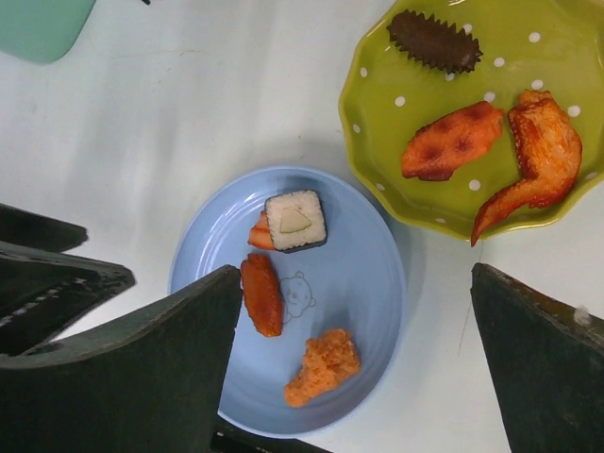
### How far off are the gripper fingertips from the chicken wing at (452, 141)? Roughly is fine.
approx. 16 cm

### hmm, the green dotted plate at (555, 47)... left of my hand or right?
right

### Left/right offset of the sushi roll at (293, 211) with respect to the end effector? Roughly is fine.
left by 5 cm

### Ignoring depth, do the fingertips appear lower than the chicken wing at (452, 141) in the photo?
yes

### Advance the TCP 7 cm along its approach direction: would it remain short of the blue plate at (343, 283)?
yes

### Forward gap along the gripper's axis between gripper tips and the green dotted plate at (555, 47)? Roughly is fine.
approx. 19 cm

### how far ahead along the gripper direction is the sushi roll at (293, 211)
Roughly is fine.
approx. 12 cm

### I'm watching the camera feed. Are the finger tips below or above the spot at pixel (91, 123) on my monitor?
below

